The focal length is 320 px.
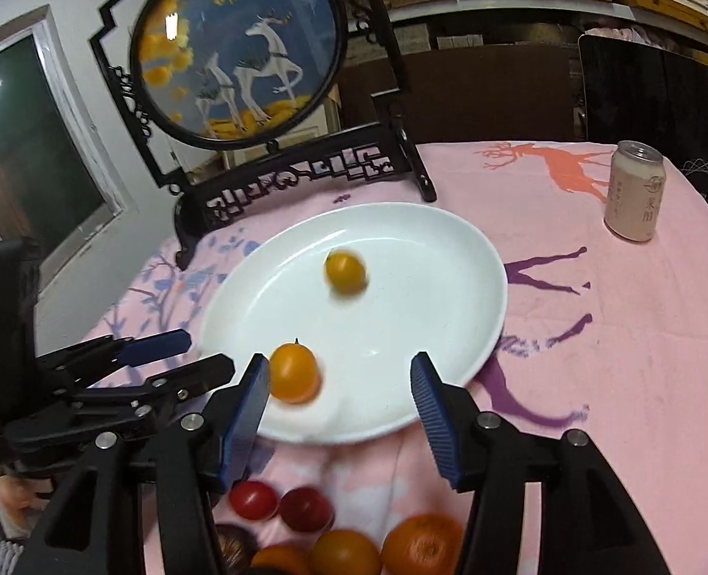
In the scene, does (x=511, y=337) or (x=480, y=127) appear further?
(x=480, y=127)

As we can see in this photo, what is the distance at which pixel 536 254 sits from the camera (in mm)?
256

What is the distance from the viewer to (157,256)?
48.8 centimetres

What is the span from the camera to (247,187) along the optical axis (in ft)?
1.440

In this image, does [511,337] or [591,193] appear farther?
[591,193]

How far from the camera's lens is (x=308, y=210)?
43.9cm

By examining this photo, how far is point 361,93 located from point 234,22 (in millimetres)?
819

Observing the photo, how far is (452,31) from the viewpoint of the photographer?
0.760 metres

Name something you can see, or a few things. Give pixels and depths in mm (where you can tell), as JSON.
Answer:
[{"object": "framed deer screen", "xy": [244, 47], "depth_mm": 301}, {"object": "drink can", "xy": [636, 193]}]

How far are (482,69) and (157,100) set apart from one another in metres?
0.919

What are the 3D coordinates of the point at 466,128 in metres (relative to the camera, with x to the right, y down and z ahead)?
(0.384, -0.531, 0.924)

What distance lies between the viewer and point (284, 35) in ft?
0.979

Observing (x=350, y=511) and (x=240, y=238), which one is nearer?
(x=350, y=511)

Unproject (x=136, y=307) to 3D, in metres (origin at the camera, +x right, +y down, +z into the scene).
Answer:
(-0.329, 0.033, 0.399)

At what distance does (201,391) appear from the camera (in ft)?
0.486

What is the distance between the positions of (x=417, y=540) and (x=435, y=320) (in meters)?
0.159

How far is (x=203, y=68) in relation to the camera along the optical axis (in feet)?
1.018

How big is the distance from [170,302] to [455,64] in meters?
1.025
